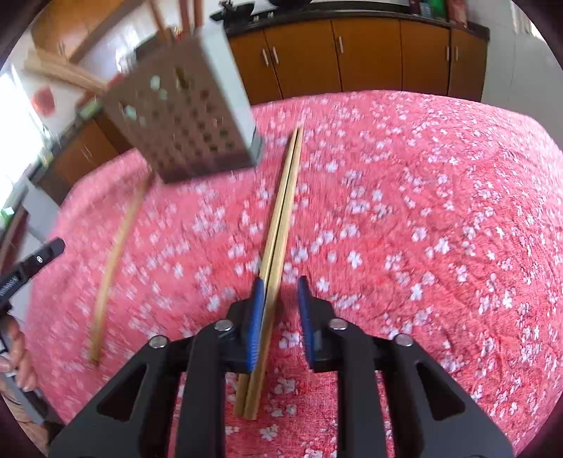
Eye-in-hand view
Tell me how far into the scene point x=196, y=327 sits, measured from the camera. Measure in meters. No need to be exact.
Approximately 0.13 m
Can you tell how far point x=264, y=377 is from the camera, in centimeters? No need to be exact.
Approximately 11 cm
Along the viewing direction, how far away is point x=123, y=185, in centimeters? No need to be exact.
Approximately 28 cm
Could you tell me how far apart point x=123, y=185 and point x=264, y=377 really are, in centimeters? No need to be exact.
Approximately 34 cm
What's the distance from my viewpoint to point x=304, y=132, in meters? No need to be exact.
Approximately 0.23 m
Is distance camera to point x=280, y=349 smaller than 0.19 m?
Yes
